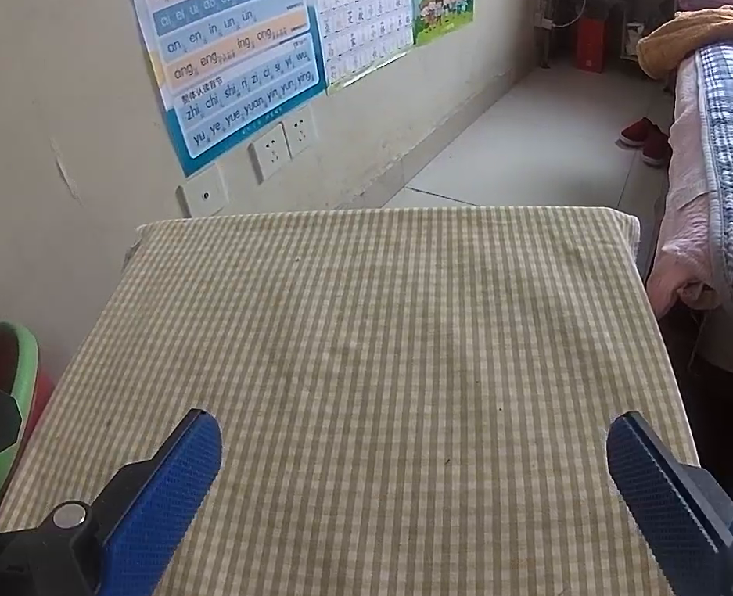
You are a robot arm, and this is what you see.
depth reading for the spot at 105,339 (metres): 0.431
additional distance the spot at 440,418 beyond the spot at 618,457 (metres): 0.234
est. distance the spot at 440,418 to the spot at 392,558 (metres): 0.106
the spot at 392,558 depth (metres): 0.261
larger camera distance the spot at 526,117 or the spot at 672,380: spot at 526,117
